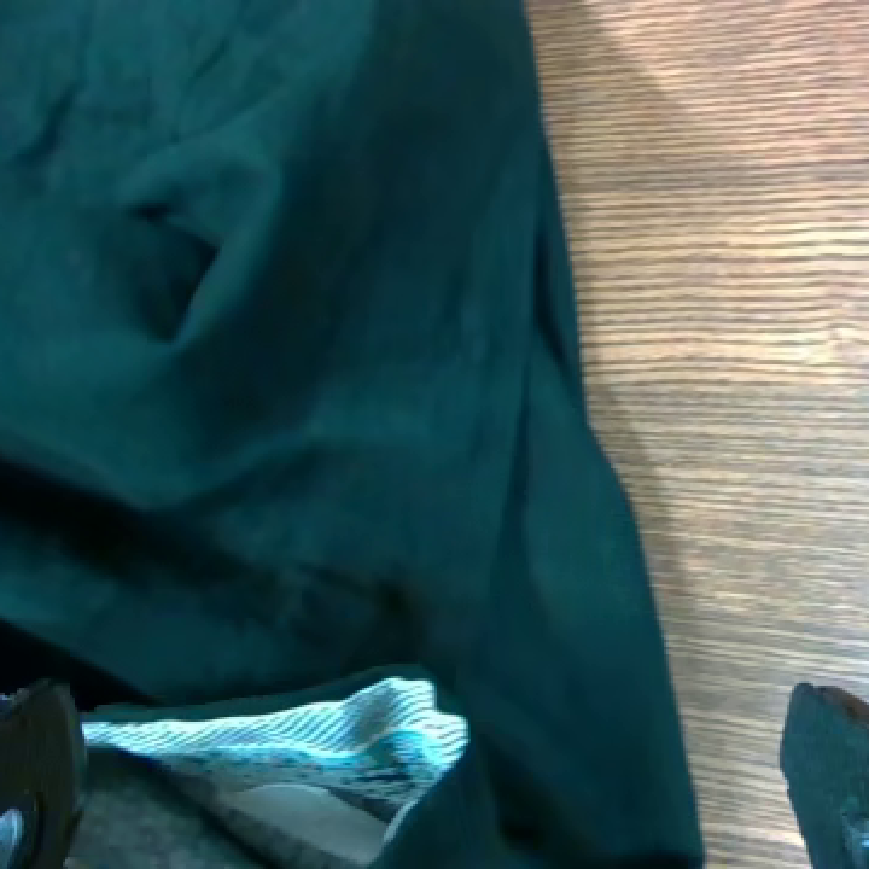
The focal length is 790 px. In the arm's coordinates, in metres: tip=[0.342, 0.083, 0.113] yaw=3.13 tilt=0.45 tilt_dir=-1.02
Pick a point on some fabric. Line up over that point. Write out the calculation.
Fabric: pixel (245, 462)
Going straight down, the gripper lands at: (559, 540)
Gap right in the image ≈ -0.087 m
Gap up in the image ≈ 0.019 m
Image right, in the arm's axes = (cos(yaw), sin(yaw)) = (cos(3.13), sin(3.13)) = (-1.000, 0.012)
Image up, in the arm's axes = (-sin(yaw), cos(yaw)) = (-0.012, -1.000)
Move = gap right × image right + gap up × image up = -0.087 × (-1.000, 0.012) + 0.019 × (-0.012, -1.000) = (0.087, -0.020) m
Target = tip + move = (0.342, 0.083) + (0.087, -0.020) = (0.429, 0.063) m
Length of the move = √(0.087² + (-0.020)²) = 0.089 m
Lined up already (within 0.02 m)? 0.089 ≥ 0.02, so no
